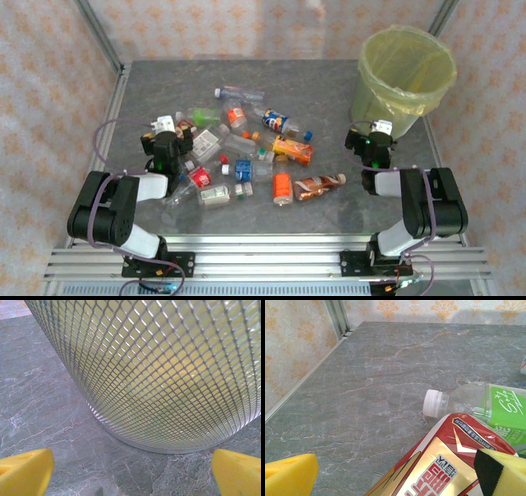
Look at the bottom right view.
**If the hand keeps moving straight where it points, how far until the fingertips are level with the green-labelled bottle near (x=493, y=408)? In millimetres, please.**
62

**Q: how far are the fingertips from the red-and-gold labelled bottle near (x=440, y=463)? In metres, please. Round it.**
0.04

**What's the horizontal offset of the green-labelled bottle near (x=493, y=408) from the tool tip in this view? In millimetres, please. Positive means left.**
-91

